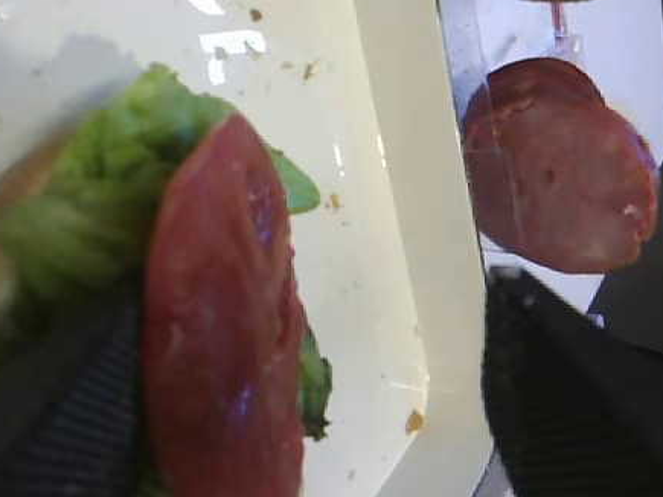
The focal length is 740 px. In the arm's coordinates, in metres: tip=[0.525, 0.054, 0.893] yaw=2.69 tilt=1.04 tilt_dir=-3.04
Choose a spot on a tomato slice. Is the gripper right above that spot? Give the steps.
Tomato slice: at (223, 366)
Spot straight below the gripper: (266, 314)
Error right in the image: about -0.012 m
Error up in the image: about -0.007 m
Image right, in the arm's axes = (cos(yaw), sin(yaw)) = (cos(2.69), sin(2.69)) = (-0.900, 0.436)
Image up, in the arm's axes = (-sin(yaw), cos(yaw)) = (-0.436, -0.900)
Move = error right * image right + error up * image up = -0.012 * (-0.900, 0.436) + (-0.007) * (-0.436, -0.900) = (0.014, 0.001) m
Target = tip + move = (0.525, 0.054) + (0.014, 0.001) = (0.539, 0.055) m
Distance to move = sqrt(0.014^2 + 0.001^2) = 0.014 m
Lined up (within 0.02 m)? 0.014 < 0.02, so yes
